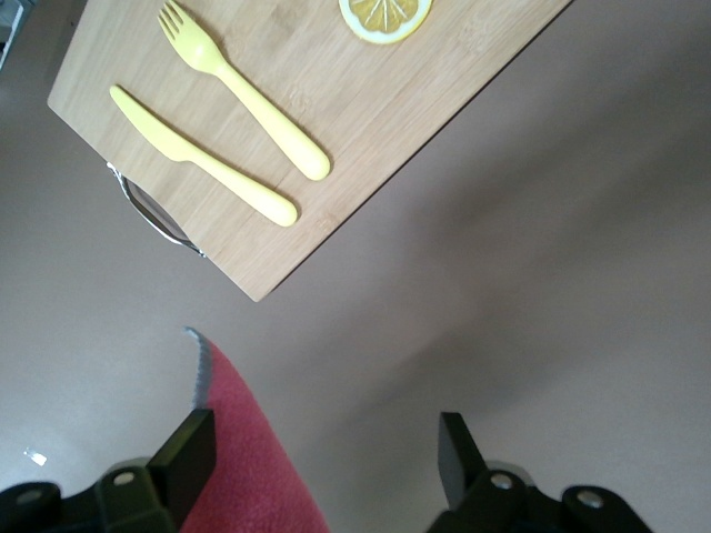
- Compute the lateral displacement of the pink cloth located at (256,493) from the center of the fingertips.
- Left 23 mm
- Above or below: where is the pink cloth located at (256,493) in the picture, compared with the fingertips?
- Below
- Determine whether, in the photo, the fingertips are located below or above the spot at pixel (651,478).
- Above
